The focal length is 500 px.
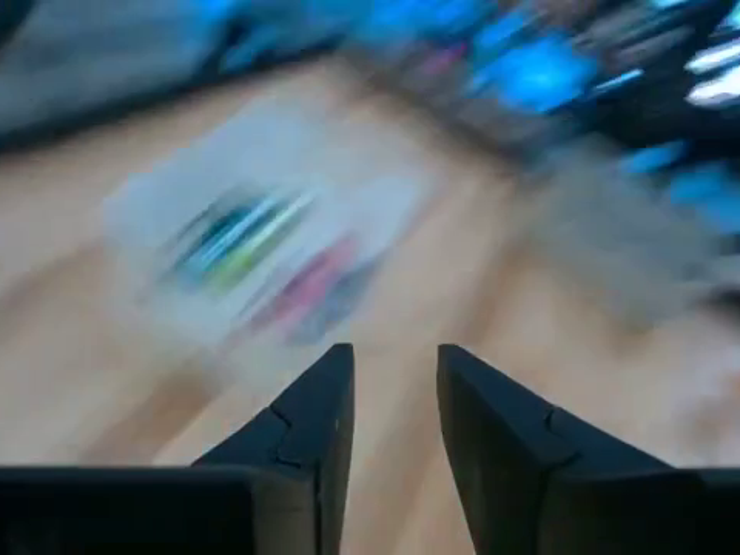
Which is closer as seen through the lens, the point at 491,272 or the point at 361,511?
the point at 361,511

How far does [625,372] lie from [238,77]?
1.450ft

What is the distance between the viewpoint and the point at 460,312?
1.268 ft

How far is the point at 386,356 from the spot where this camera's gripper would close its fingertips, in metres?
0.22

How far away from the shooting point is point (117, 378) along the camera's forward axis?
9.94 inches

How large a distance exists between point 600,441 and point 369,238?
34.0 centimetres

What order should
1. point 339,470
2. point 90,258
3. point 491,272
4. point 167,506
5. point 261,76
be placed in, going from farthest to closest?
point 261,76, point 491,272, point 90,258, point 339,470, point 167,506

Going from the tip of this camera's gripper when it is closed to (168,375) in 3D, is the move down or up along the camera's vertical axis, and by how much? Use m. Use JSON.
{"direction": "down", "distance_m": 0.033}

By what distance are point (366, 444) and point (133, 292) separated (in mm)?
162

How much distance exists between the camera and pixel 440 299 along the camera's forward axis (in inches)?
15.25

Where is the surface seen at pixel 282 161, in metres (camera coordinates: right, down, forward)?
(-0.074, -0.098, 0.421)

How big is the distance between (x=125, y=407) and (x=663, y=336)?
1.502ft

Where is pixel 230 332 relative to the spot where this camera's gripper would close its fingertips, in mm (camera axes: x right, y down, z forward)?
(-90, 13, 186)

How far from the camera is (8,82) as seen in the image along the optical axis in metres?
0.36

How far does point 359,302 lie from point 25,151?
0.25m

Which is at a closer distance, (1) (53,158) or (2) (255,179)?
(1) (53,158)

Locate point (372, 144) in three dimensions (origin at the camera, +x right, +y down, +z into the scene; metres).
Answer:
(0.002, -0.133, 0.499)

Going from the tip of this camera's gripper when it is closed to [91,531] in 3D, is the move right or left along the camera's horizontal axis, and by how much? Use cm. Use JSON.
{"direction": "left", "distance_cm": 2.7}

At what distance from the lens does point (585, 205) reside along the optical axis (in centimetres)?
51.7

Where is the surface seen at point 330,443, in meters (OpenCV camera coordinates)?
(-0.005, 0.022, 0.067)

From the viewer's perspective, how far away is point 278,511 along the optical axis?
1.57 inches

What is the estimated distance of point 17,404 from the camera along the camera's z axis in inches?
8.91

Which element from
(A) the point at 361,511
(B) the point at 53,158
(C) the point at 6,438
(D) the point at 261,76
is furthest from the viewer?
(D) the point at 261,76

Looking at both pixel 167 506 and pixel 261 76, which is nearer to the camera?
pixel 167 506

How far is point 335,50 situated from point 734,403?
21.85 inches

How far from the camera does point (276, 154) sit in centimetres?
42.5

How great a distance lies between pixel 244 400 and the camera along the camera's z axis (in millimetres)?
272
